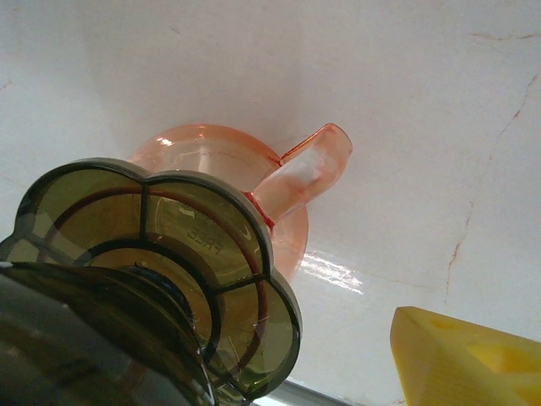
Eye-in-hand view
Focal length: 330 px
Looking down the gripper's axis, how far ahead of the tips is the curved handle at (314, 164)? Around 3 centimeters.
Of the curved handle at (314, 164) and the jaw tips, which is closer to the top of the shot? The curved handle at (314, 164) is nearer the top of the shot than the jaw tips.
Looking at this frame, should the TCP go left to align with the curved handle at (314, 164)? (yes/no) No.
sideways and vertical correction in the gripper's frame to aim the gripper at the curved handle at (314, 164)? 1 centimeter right / 4 centimeters up.
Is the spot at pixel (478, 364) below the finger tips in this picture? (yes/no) Yes.
